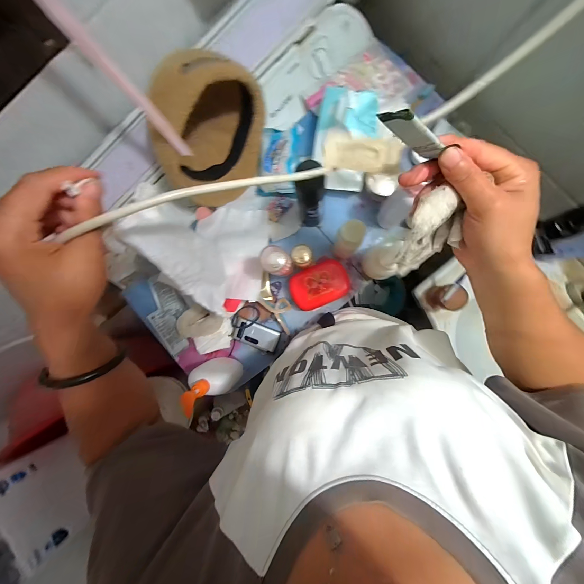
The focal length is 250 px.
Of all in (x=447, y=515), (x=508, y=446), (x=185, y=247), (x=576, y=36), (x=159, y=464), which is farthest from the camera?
(x=576, y=36)

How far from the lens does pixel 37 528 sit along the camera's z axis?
0.88 m

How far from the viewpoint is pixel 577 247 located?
20.66 inches

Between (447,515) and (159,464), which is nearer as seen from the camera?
(447,515)

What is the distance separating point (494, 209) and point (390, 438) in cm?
20.1

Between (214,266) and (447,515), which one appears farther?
(214,266)

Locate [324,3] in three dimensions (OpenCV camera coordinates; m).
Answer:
(0.065, -0.576, 0.496)

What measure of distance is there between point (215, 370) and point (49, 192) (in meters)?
0.41

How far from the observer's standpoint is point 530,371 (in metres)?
0.28

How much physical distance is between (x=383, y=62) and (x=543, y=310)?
574 mm

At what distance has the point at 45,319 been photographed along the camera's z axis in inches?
8.01

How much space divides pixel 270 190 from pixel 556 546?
1.861 ft

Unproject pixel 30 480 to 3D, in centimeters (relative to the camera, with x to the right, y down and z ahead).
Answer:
(-97.8, 70.4, 92.8)

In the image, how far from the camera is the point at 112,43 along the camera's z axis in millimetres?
317

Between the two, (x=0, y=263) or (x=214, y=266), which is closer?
(x=0, y=263)

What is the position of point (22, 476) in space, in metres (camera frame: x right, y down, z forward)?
(-1.001, 0.684, 0.920)

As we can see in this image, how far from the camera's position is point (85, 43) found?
0.27 meters

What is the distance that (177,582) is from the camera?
0.18 m

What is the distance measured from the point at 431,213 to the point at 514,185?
0.226ft

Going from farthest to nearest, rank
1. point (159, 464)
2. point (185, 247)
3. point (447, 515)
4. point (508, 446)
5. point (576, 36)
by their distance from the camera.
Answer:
point (576, 36)
point (185, 247)
point (159, 464)
point (508, 446)
point (447, 515)

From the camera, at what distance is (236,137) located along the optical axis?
526 mm

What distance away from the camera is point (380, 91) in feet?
1.74

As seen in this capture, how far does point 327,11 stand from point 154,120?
1.478ft
